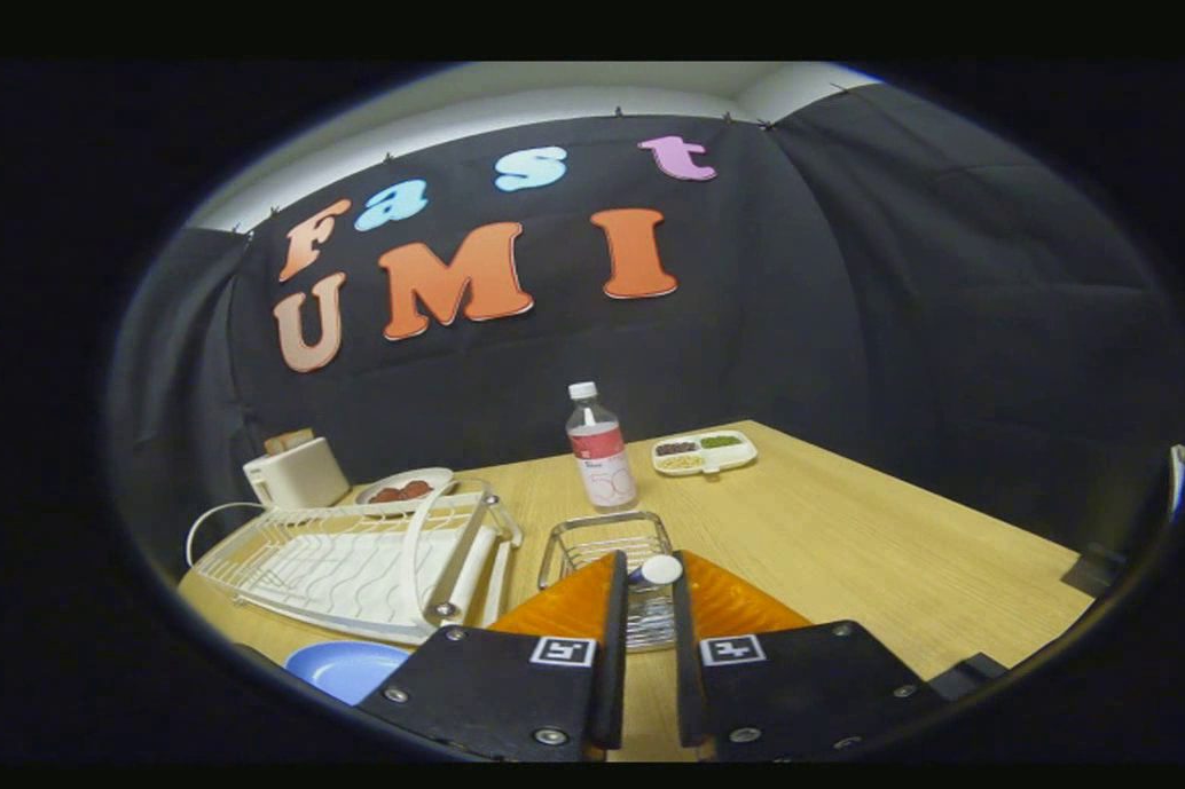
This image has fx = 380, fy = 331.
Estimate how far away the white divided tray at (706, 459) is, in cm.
60.5
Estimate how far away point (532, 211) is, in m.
0.66
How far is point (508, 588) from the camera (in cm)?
31.0
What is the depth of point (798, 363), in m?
0.80
